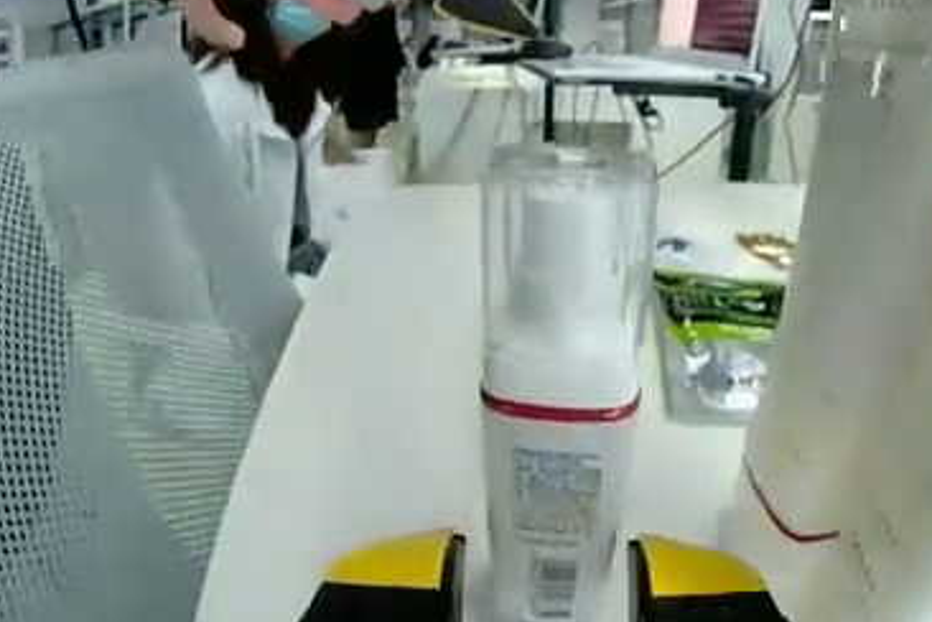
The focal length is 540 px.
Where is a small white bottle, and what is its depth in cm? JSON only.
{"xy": [597, 266], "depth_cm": 8.5}
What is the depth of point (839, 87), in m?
0.105
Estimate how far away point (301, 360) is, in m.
0.243
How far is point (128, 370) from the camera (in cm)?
16.7
